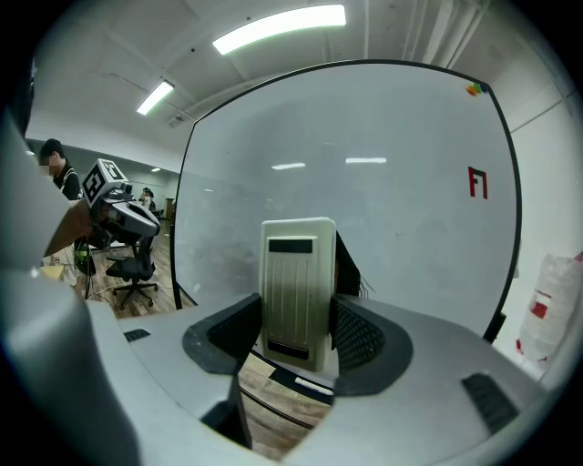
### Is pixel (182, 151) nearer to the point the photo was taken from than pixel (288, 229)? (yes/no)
No

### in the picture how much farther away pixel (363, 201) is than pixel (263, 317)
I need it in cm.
Approximately 14.2 cm

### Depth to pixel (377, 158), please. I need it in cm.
Approximately 21.4 cm

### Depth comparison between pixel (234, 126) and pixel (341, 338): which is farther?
Pixel (234, 126)

